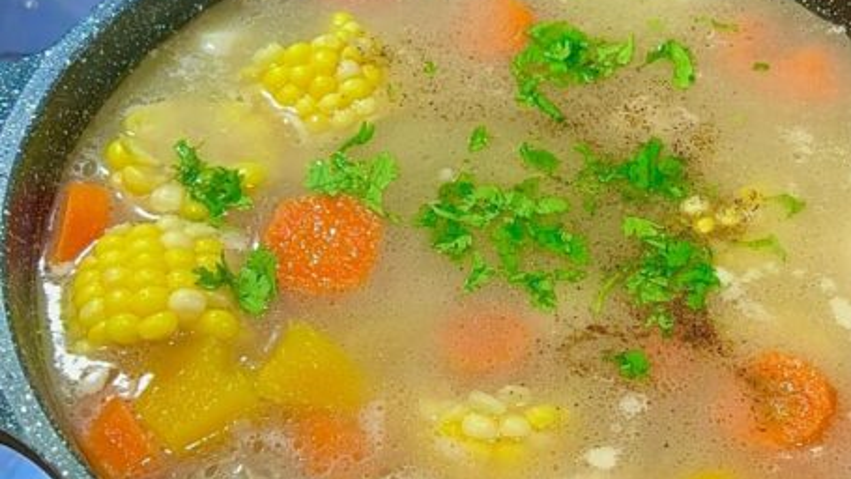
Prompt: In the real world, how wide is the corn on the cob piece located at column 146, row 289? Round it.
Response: About 2 inches

